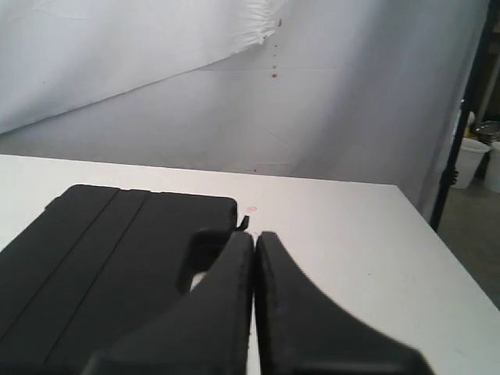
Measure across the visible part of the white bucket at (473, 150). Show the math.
Actual size: about 32.0 cm
Opposite edges: (463, 188), (477, 141)
Size in the image = sqrt((477 - 463)^2 + (188 - 141)^2) = 49 px
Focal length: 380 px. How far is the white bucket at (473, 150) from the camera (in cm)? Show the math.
Depth = focal length * actual size / size in the image = 380 * 32.0 / 49 = 248.2 cm
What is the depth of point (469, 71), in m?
0.927
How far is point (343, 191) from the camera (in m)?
0.683
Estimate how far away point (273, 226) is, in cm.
55.1
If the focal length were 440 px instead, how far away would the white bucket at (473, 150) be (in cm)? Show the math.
Depth = focal length * actual size / size in the image = 440 * 32.0 / 49 = 287.3 cm
